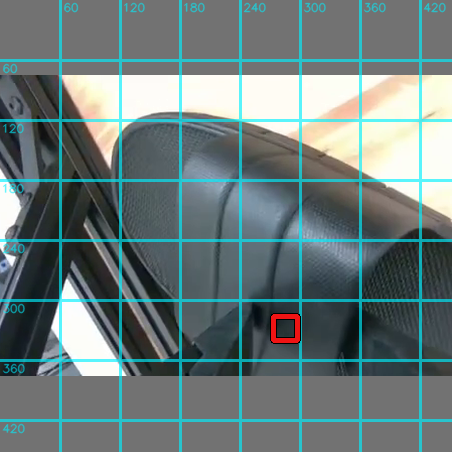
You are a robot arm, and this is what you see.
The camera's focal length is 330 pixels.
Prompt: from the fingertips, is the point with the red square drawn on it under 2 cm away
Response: Yep.

